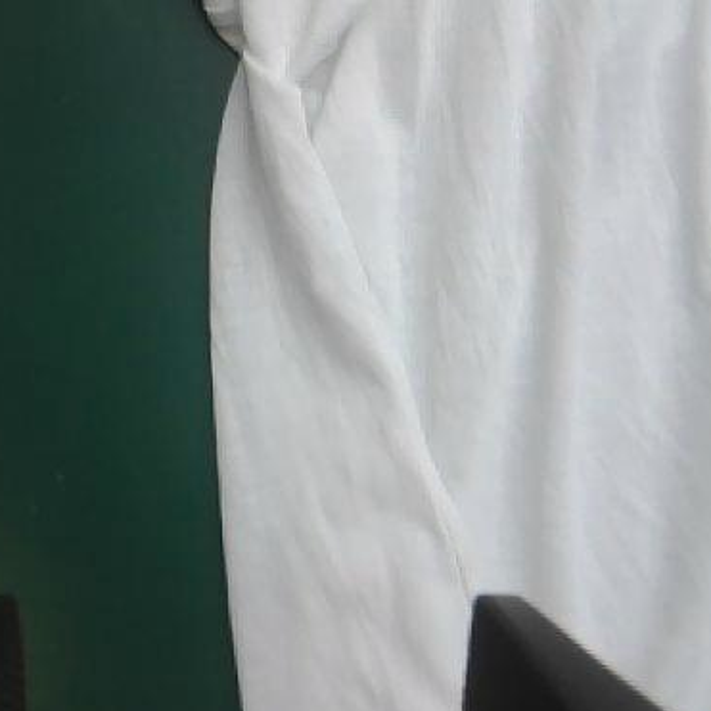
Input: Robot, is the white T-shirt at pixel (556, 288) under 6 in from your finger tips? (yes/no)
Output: No.
